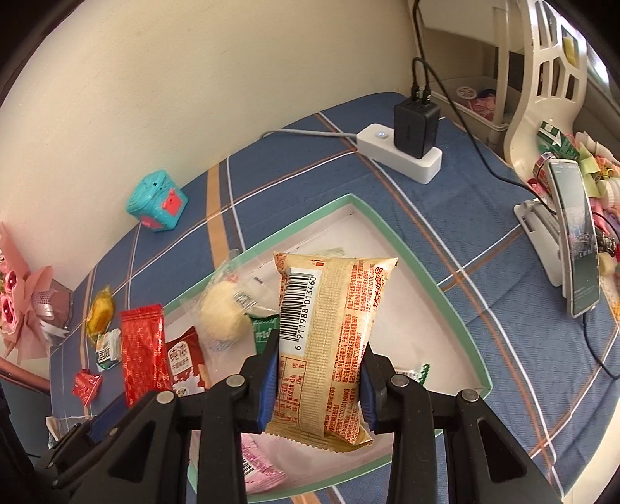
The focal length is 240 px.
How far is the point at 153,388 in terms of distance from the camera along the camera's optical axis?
0.118 m

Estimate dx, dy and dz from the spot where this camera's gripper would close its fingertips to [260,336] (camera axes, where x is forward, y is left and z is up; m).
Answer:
(0.058, 0.044, -0.015)

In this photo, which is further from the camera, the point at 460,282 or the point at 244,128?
the point at 244,128

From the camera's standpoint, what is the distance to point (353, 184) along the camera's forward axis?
11.20 inches

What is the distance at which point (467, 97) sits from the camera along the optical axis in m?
0.353

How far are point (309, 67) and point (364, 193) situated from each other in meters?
0.289

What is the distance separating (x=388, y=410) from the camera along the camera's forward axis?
6.7cm

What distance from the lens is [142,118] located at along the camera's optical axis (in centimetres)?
26.8

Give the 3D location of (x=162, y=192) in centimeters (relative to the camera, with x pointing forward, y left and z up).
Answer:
(31.5, 24.6, 13.0)

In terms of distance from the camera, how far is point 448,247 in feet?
0.714

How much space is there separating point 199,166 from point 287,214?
261 mm

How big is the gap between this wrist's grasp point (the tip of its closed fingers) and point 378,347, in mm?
91

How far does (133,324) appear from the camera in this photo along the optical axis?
0.443 feet

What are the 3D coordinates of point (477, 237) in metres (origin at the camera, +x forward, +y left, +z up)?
(0.212, -0.177, 0.038)

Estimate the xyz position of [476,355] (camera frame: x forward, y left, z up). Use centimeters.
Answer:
(14.5, -12.6, -6.4)

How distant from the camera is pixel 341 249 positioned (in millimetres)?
236

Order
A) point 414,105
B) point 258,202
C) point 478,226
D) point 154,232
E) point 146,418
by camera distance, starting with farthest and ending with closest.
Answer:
point 154,232 → point 258,202 → point 478,226 → point 414,105 → point 146,418

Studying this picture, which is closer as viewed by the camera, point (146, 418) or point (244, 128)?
point (146, 418)

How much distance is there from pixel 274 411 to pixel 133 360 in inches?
4.55

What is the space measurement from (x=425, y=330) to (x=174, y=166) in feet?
1.595

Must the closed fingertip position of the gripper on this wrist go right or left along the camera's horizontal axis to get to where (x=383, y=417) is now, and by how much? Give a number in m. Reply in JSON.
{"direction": "right", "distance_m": 0.021}

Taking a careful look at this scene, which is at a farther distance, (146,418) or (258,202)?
(258,202)

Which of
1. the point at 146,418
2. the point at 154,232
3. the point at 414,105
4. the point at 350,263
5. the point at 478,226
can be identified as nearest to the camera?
the point at 146,418

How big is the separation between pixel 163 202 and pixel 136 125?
167mm

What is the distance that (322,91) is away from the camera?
0.363 m

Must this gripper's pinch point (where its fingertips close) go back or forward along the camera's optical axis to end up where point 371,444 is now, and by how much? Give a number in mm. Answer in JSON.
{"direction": "forward", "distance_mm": 30}

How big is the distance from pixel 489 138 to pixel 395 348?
40.9cm
